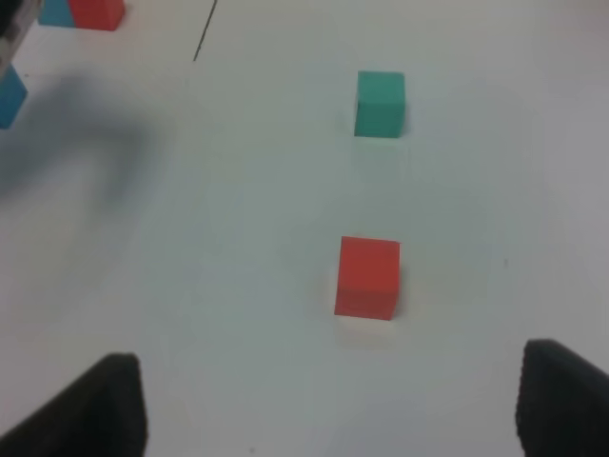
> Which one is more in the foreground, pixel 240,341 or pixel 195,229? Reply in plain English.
Going with pixel 240,341.
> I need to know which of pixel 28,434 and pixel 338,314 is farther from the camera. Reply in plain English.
Probably pixel 338,314.
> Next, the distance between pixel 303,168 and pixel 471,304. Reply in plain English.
It's about 17.9 centimetres.
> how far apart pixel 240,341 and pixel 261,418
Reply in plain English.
Roughly 5.5 centimetres.
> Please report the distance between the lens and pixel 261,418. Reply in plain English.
I'd estimate 36.0 centimetres.
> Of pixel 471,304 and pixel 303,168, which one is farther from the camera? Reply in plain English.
Pixel 303,168 is the more distant one.
